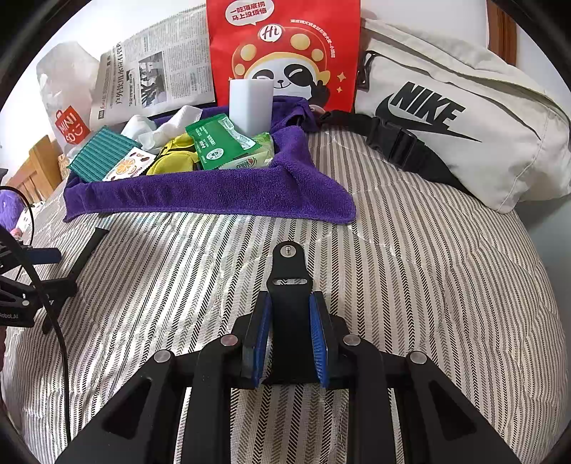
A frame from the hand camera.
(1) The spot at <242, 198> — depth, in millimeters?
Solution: Approximately 165 millimeters
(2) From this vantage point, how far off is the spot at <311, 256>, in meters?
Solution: Approximately 0.148 meters
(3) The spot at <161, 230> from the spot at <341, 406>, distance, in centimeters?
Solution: Approximately 18.6 centimeters
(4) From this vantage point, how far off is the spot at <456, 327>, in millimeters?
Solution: Approximately 107 millimeters
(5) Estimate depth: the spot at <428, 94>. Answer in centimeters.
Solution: Approximately 17.4 centimeters
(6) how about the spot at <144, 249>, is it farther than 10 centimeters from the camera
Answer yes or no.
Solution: Yes
